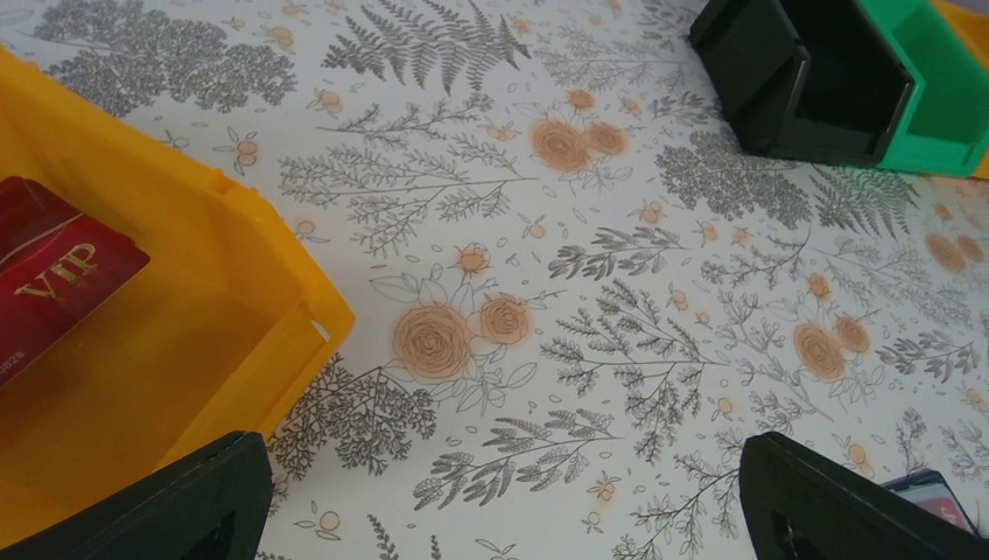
Question: Relative to my fingertips, how far to the side is the yellow bin located at (187, 366) in inches? Just the number. Positive means right.
Answer: -5.3

Question: Advance the TCP 8 inches along its approach direction: would it remain short of the red VIP card located at (70, 261)?
Answer: Nope.

Question: How far laterally do the gripper fingers have to travel to be aligned with the red VIP card located at (70, 261) in inches? Just the number. Use signs: + is right.
Answer: -6.8

Question: Tell me the along-axis distance from the gripper's tips to the yellow bin located at (187, 366). Measure in inches. Just the number.
Answer: 4.0

